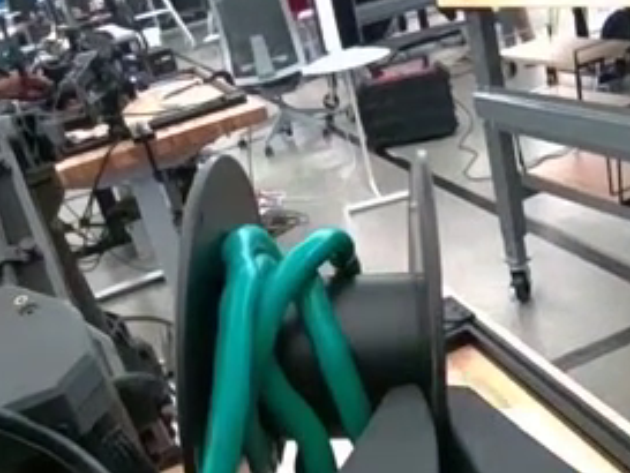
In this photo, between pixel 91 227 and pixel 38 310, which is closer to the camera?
pixel 38 310

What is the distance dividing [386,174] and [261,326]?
3943mm

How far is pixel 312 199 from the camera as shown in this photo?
3.866 meters

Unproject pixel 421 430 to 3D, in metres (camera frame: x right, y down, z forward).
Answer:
(0.012, 0.023, 0.086)

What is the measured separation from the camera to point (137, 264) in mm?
3201

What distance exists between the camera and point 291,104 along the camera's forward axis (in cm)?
504.5

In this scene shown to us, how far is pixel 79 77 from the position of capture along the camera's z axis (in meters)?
2.144

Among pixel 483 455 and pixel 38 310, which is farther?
pixel 38 310

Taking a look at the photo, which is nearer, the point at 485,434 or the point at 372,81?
the point at 485,434

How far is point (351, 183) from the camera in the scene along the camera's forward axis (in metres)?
3.950

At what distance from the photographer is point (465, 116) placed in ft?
14.616

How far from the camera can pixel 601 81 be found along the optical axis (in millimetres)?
2055

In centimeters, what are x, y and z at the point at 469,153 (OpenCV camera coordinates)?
(82.1, -43.4, 395.9)

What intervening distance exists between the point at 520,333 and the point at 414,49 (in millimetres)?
3160

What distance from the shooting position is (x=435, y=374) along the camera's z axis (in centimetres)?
10.1

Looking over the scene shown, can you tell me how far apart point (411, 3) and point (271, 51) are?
0.989 m

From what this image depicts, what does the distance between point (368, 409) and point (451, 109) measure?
4273 millimetres

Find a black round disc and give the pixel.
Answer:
(201, 284)
